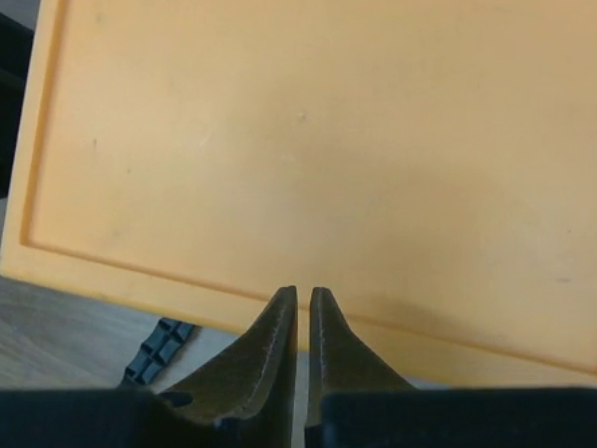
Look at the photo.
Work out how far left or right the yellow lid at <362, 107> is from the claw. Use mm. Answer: Something like 19 mm right.
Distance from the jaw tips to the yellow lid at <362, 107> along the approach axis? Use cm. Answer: Something like 6.9 cm.
